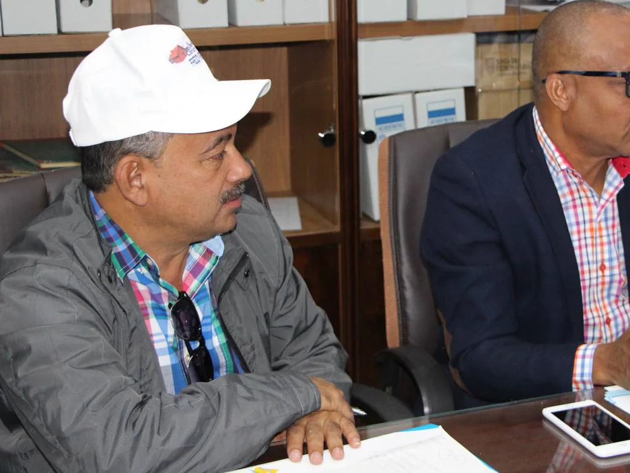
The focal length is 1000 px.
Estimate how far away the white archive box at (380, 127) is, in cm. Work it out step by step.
Edges: (378, 96), (378, 221)
Real size ~ 33.7 cm
Size in pixels = 221 - 96 = 125 px
Distance from the camera = focal length * real size / size in pixels = 1000 * 33.7 / 125 = 269.6 cm
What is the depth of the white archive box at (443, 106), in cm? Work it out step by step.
Edges: (414, 110), (465, 104)
Real size ~ 14.1 cm
Size in pixels = sqrt((465 - 414)**2 + (110 - 104)**2) = 51 px
Distance from the camera = focal length * real size / size in pixels = 1000 * 14.1 / 51 = 276.5 cm
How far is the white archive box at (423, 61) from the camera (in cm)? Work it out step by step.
Edges: (358, 68), (475, 61)
Real size ~ 31.9 cm
Size in pixels = sqrt((475 - 358)**2 + (68 - 61)**2) = 117 px
Distance from the camera = focal length * real size / size in pixels = 1000 * 31.9 / 117 = 272.6 cm
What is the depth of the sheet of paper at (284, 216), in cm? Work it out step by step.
Edges: (285, 196), (285, 231)
Real size ~ 9.8 cm
Size in pixels = 231 - 196 = 35 px
Distance from the camera = focal length * real size / size in pixels = 1000 * 9.8 / 35 = 280.0 cm
